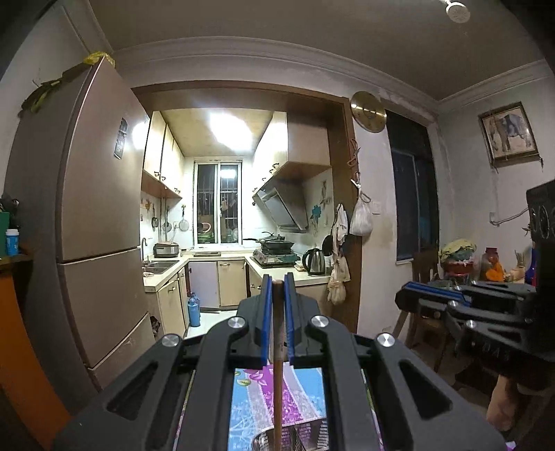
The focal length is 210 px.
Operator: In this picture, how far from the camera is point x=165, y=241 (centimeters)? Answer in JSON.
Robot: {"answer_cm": 266.4}
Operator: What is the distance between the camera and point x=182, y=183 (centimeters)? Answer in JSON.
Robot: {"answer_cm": 291.6}
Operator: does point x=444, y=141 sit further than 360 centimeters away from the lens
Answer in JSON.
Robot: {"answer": false}
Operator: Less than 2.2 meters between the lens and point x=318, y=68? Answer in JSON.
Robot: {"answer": true}
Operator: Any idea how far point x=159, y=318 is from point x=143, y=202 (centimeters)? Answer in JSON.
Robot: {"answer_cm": 159.0}
